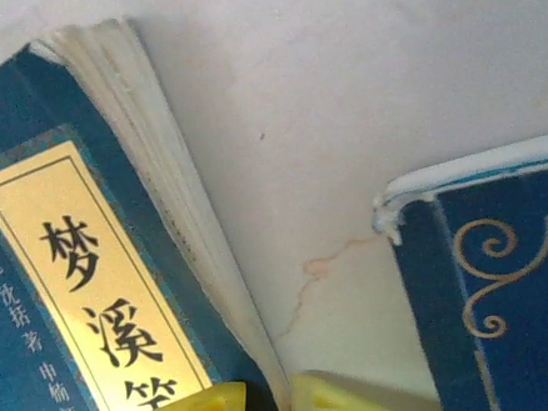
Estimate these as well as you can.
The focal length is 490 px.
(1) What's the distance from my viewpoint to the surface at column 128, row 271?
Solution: 3 inches
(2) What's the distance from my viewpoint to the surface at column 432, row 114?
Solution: 3 inches
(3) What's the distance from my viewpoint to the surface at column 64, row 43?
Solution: 3 inches
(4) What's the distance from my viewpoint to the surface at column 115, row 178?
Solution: 3 inches
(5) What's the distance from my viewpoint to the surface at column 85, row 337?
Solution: 4 inches
